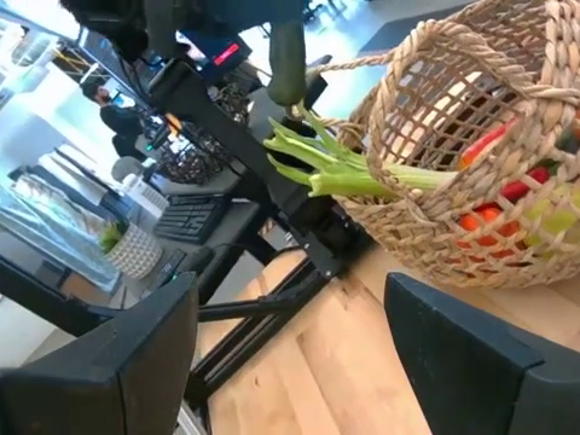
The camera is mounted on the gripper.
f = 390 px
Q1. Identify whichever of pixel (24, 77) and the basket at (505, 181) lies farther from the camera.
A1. pixel (24, 77)

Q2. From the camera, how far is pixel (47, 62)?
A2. roughly 4.227 m

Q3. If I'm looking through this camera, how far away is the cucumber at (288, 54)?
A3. roughly 0.336 m

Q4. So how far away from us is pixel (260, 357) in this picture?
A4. roughly 0.648 m

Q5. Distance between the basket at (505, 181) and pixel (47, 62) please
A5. roughly 5.187 m

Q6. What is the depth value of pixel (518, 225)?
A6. roughly 0.325 m

